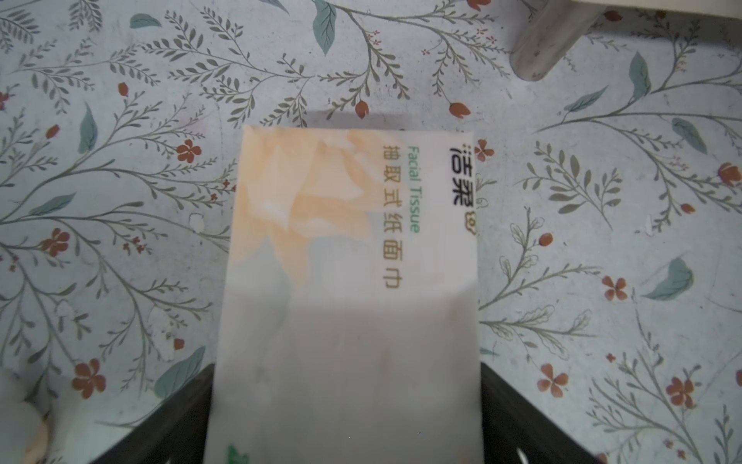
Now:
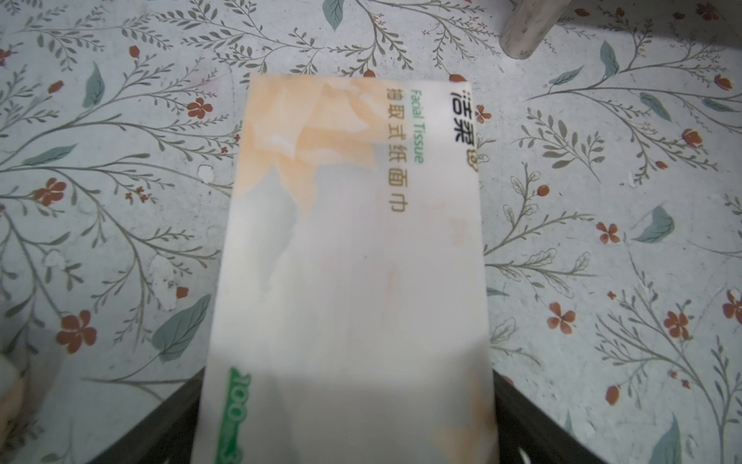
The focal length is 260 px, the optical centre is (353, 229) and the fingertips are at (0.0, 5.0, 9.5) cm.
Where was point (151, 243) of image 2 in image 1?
[149, 295]
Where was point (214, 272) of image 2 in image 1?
[207, 326]
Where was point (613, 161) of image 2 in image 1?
[630, 204]
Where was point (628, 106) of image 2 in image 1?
[657, 136]
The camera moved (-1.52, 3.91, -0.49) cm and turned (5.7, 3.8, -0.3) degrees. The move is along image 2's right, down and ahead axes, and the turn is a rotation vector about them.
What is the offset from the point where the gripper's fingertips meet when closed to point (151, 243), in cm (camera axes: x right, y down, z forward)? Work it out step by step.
Same point in image 1: (149, 295)
Lens distortion: small
Corrected for the turn = (149, 295) rotated by (-5.7, -3.8, 0.3) degrees = (112, 327)
Shift in y = 327 − 243 = 84 px
Pixels from centre = 327 − 229 = 98 px
Depth = (focal length × move down − pixels from centre × move ahead) / shift = (260 × 3.91 − 98 × (-0.49)) / 84 = (1016.6 − (-48.02)) / 84 = 1064.62 / 84 = 12.7 cm
Right of the camera = (x − centre x) × depth / focal length = (151 − 353) × 12.7 / 260 = -9.9 cm
Down from the camera = (y − centre y) × depth / focal length = (243 − 229) × 12.7 / 260 = 0.7 cm
From the fingertips = (right, down, depth) − fingertips = (-9.9, 0.7, 12.7) − (0.0, 5.0, 9.5) = (-9.9, -4.3, 3.2) cm
Would the fingertips close on that exact spot? no
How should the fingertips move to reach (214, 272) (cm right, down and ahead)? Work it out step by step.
Same point in image 1: (207, 326)
Lens distortion: small
Corrected for the turn = (207, 326) rotated by (-5.7, -3.8, 0.3) degrees = (175, 361)
Shift in y = 361 − 272 = 89 px
Pixels from centre = 361 − 229 = 132 px
Depth = (focal length × move down − pixels from centre × move ahead) / shift = (260 × 3.91 − 132 × (-0.49)) / 89 = (1016.6 − (-64.68)) / 89 = 1081.28 / 89 = 12.1 cm
Right of the camera ≈ -6.5 cm
Down from the camera ≈ 1.8 cm
From the fingertips = (right, down, depth) − fingertips = (-6.5, 1.8, 12.1) − (0.0, 5.0, 9.5) = (-6.5, -3.2, 2.6) cm
Would the fingertips close on that exact spot? no
